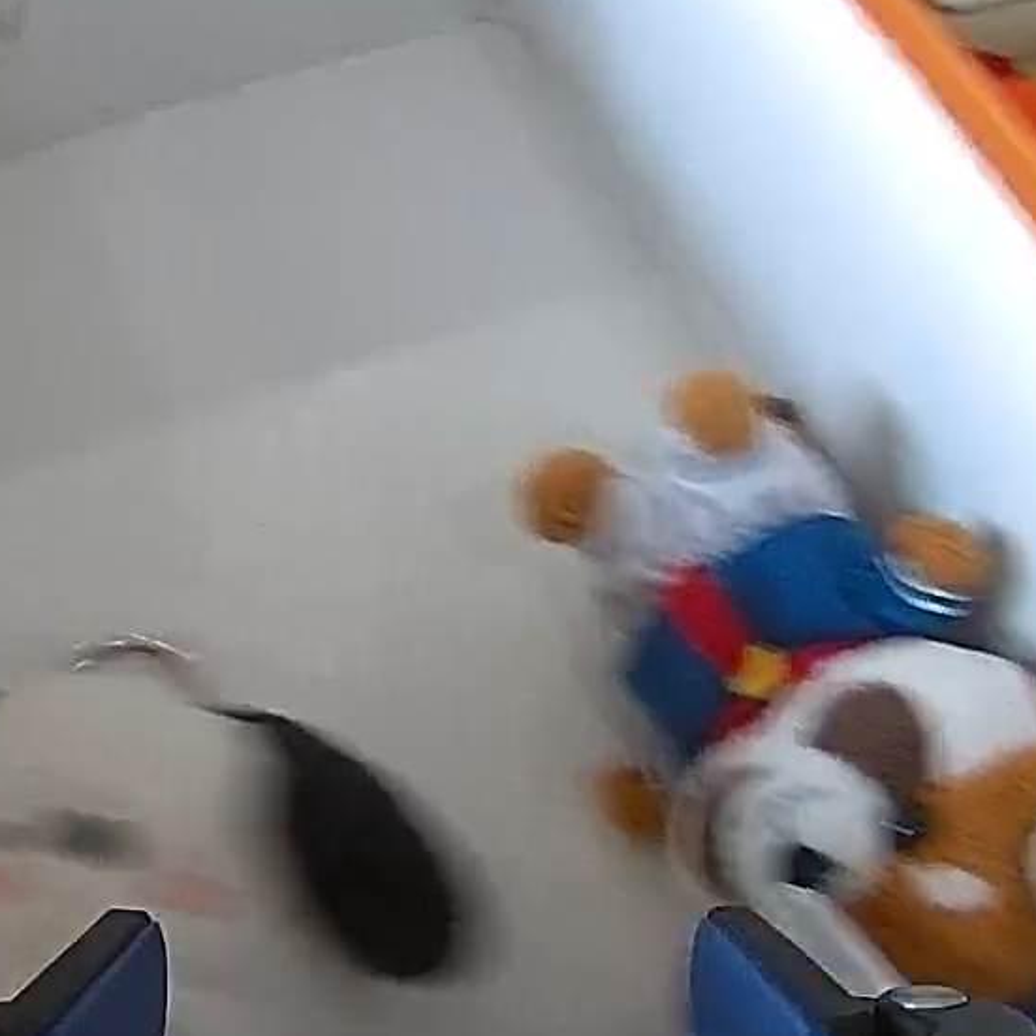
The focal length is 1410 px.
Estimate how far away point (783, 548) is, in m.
0.22
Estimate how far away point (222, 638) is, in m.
0.27
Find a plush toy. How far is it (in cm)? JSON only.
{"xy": [831, 743], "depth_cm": 20.0}
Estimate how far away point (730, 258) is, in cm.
28.0
